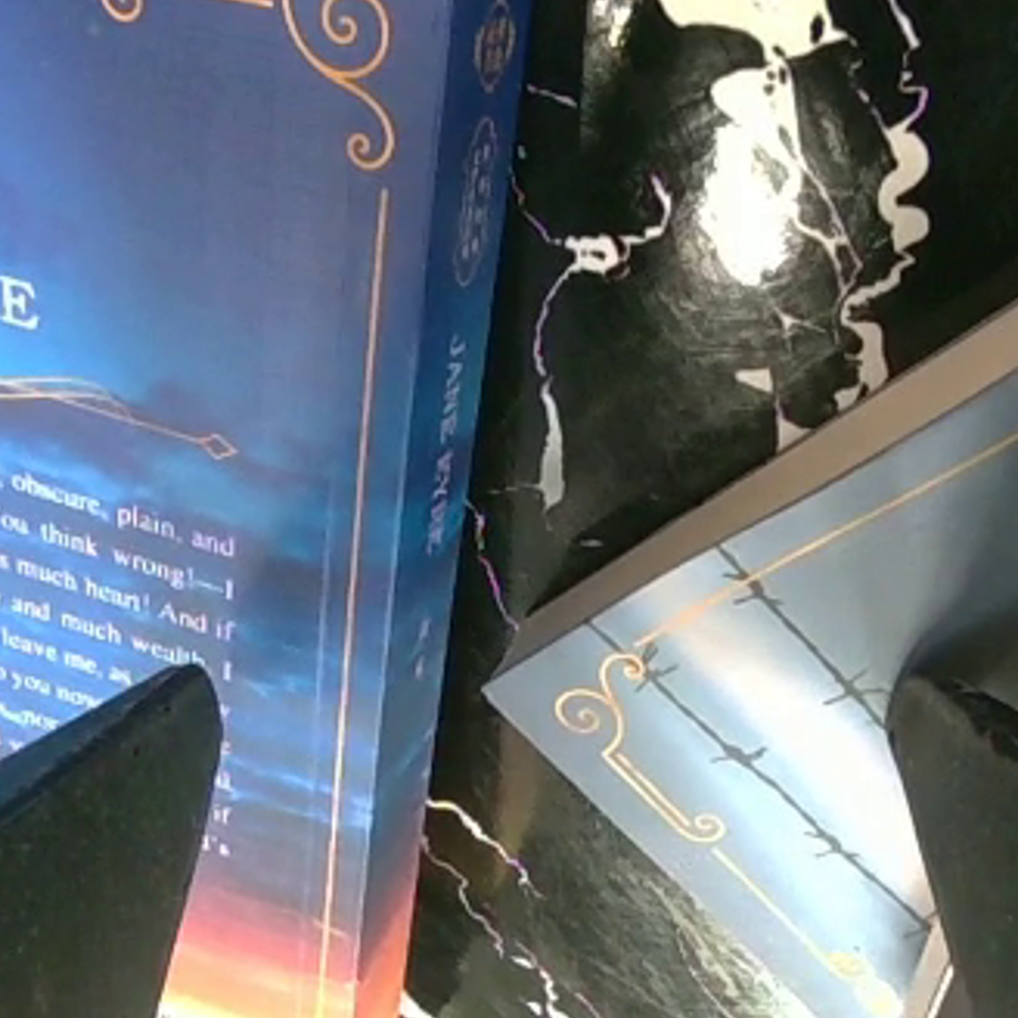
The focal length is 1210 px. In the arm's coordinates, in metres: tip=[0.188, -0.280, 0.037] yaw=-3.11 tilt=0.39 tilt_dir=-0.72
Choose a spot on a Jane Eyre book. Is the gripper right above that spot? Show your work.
Jane Eyre book: at (45, 212)
Where the gripper would land: (597, 640)
Error right in the image ~ -0.064 m
Error up in the image ~ 0.054 m
Image right, in the arm's axes = (cos(yaw), sin(yaw)) = (cos(-3.11), sin(-3.11)) = (-1.000, -0.032)
Image up, in the arm's axes = (-sin(yaw), cos(yaw)) = (0.032, -1.000)
Move = error right * image right + error up * image up = -0.064 * (-1.000, -0.032) + 0.054 * (0.032, -1.000) = (0.066, -0.052) m
Target = tip + move = (0.188, -0.280) + (0.066, -0.052) = (0.254, -0.332) m
Distance to move = sqrt(0.066**2 + (-0.052)**2) = 0.084 m
Lined up (within 0.02 m)? 0.084 >= 0.02, so no
